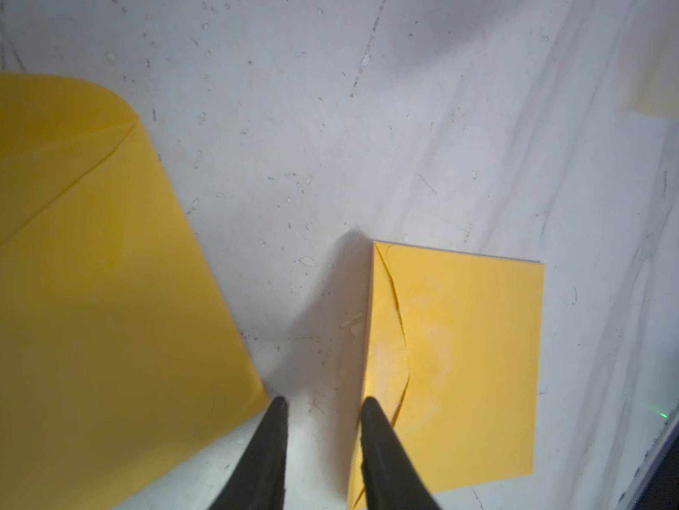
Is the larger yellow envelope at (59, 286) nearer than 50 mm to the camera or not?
no
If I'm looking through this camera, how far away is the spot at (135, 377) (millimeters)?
I'd estimate 97 mm.
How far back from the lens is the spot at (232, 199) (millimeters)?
The depth is 109 mm.
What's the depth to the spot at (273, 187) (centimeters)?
Roughly 11.5 cm.
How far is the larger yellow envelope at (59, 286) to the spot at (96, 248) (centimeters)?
Somewhere around 1.6 cm.
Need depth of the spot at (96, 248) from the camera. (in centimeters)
About 9.3 cm from the camera.
